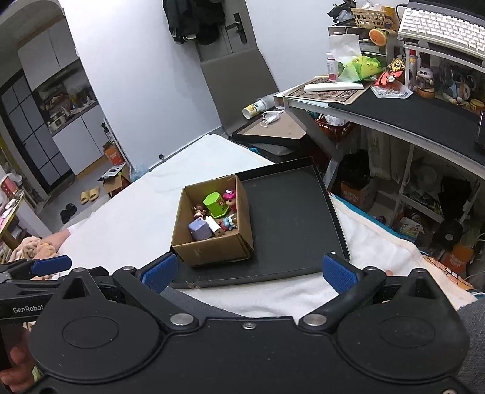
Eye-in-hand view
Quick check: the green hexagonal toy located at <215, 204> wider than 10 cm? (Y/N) N
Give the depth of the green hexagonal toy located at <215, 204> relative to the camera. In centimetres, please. around 58.9 cm
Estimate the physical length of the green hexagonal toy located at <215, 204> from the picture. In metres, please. around 0.075 m
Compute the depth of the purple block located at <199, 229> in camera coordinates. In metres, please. around 0.545 m
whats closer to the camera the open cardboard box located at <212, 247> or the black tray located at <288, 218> the open cardboard box
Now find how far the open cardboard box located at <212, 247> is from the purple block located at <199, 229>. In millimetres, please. around 95 mm
